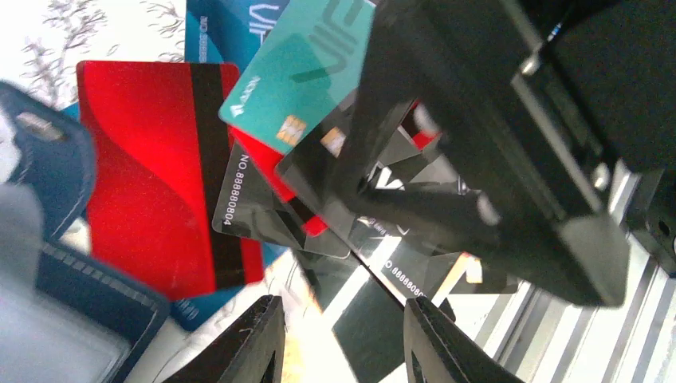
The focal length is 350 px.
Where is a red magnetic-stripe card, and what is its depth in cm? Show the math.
Location: (159, 175)
Edges: (157, 61), (181, 298)
Size in pixels = sqrt((181 - 157)^2 + (298 - 61)^2) = 238 px
True size ≈ 8.6 cm
Depth = focal length * true size / size in pixels = 350 * 8.6 / 238 = 12.6 cm
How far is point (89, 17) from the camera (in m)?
0.121
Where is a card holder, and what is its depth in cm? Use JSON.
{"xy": [56, 167], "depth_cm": 10.3}
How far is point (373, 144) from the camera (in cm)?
8.6
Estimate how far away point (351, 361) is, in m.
0.136
